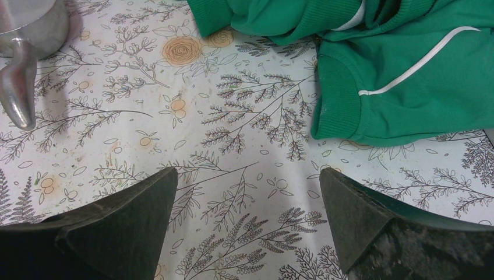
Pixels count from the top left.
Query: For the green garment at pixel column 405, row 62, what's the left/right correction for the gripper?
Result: Right: 11.0cm.
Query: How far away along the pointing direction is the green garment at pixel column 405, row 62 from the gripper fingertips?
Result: 7.3cm.
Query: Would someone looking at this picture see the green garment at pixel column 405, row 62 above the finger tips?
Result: Yes.
